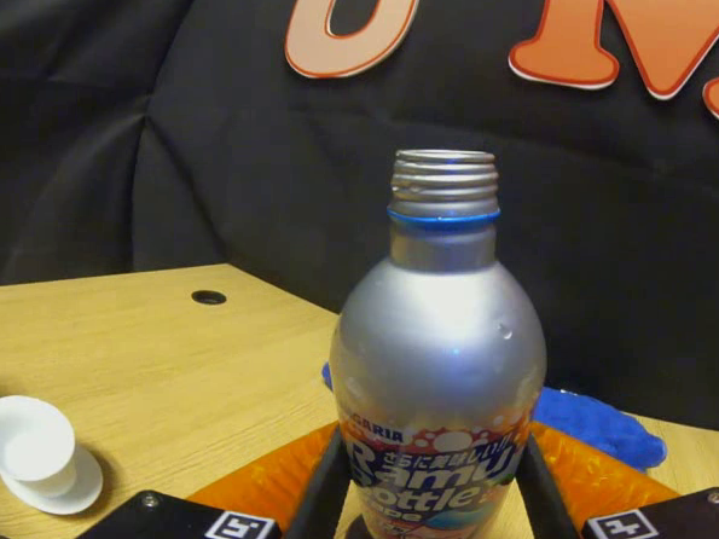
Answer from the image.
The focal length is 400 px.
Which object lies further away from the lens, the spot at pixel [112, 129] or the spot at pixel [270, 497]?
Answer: The spot at pixel [112, 129]
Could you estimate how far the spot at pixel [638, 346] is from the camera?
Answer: 12.4 inches
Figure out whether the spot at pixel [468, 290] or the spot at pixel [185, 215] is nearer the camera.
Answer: The spot at pixel [468, 290]
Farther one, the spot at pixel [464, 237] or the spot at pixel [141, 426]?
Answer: The spot at pixel [141, 426]
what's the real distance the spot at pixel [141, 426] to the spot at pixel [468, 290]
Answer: 11.5 inches
